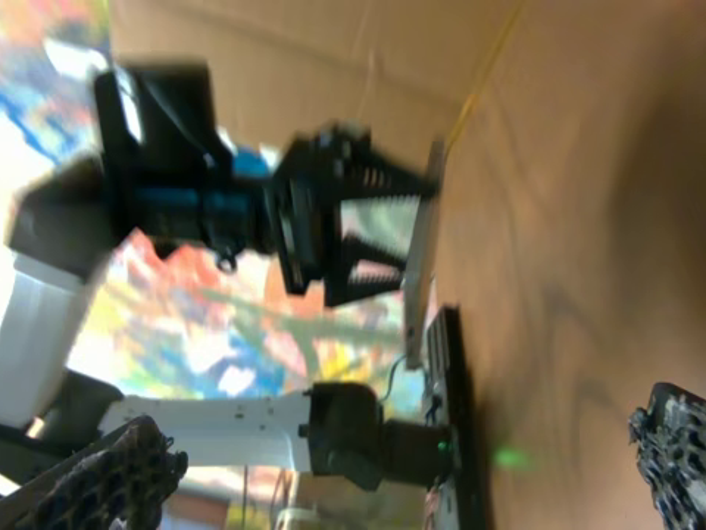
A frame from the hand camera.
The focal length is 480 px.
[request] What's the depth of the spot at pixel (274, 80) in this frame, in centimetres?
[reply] 83.0 cm
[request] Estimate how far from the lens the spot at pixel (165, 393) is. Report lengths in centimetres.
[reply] 150.1 cm
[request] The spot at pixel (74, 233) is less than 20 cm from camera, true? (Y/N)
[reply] N
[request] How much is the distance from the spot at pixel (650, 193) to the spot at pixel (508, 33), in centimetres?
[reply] 50.0 cm
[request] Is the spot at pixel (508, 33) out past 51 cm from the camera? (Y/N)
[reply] Y
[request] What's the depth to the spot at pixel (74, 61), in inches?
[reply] 32.8 in
